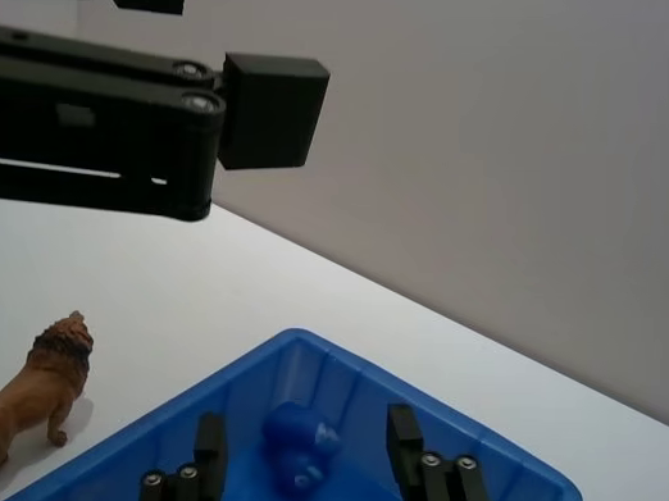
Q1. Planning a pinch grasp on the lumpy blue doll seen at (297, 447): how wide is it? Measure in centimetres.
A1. 4.2 cm.

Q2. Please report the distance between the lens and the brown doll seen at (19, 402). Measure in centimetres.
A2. 25.6 cm.

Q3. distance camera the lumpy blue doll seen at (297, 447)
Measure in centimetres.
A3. 28.6 cm.

